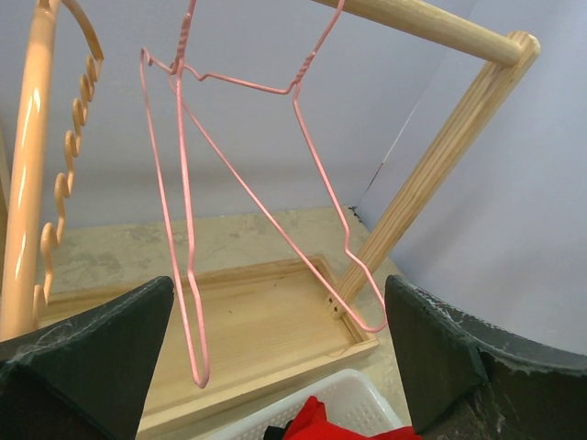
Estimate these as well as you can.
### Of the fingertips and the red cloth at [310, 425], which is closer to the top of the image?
The fingertips

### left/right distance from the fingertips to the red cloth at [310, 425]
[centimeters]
Right: 2.4 cm

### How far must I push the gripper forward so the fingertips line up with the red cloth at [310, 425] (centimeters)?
~3.4 cm

